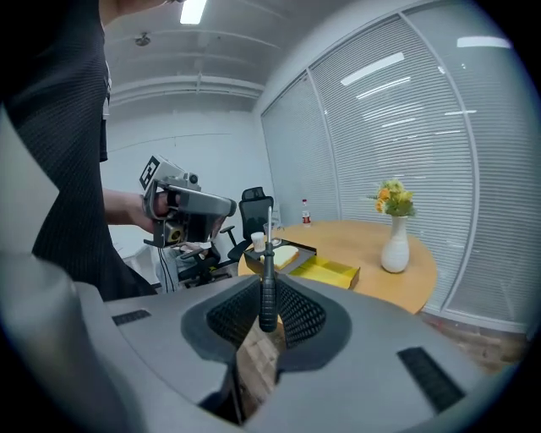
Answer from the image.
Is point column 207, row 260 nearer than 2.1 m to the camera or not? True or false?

True

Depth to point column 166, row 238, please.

0.170 m

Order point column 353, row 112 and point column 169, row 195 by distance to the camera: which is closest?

Point column 169, row 195

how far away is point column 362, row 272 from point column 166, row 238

0.573 m

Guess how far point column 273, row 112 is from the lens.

1.576 m

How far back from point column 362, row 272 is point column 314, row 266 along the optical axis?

0.097 m

